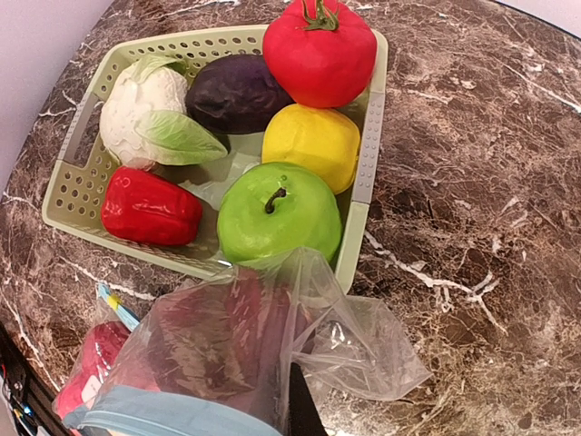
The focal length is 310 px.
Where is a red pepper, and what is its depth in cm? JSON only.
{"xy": [150, 207], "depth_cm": 24.0}
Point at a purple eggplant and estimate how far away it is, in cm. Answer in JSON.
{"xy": [238, 91], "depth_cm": 23.3}
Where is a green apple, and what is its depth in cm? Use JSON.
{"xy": [277, 213], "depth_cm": 16.7}
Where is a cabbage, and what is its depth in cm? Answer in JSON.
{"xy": [146, 113], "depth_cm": 24.7}
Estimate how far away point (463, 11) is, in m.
0.28
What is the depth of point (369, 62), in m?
0.17
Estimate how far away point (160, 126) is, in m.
0.25
